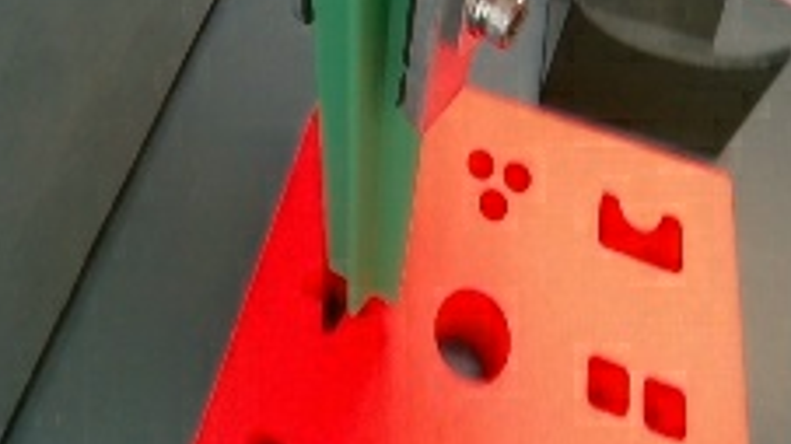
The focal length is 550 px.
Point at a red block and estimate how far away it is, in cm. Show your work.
Location: (554, 386)
Endpoints: (236, 342), (740, 342)
Apparent span = 740 − 236 = 504 px
Physical span ≈ 23.7 cm
Depth = focal length × physical span ÷ apparent span = 550 × 23.7 ÷ 504 = 25.9 cm
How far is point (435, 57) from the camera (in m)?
0.12
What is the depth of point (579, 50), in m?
0.34
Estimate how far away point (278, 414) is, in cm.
24.4
